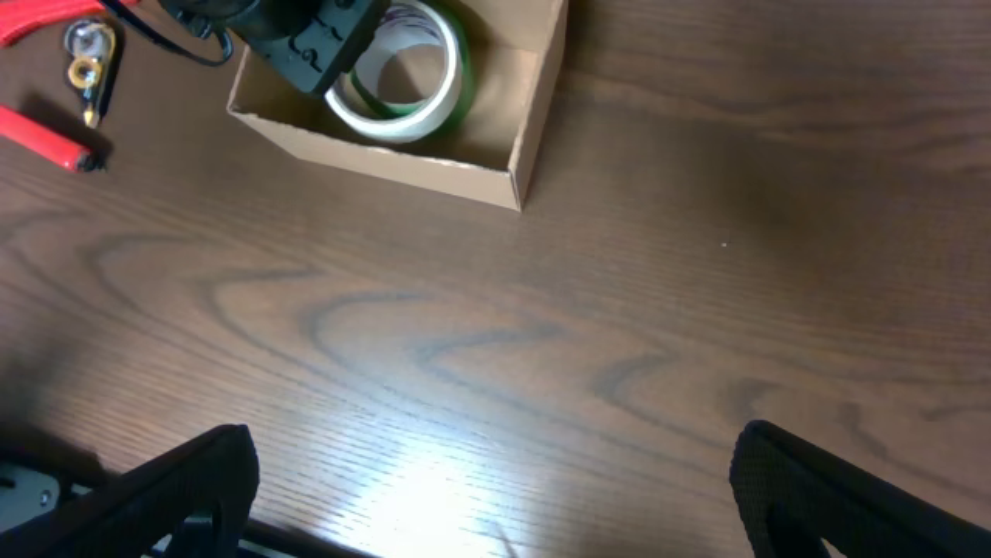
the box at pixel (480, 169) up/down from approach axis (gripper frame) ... up by 0.4cm
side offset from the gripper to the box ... left by 0.8cm
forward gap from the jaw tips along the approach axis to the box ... 23.0cm
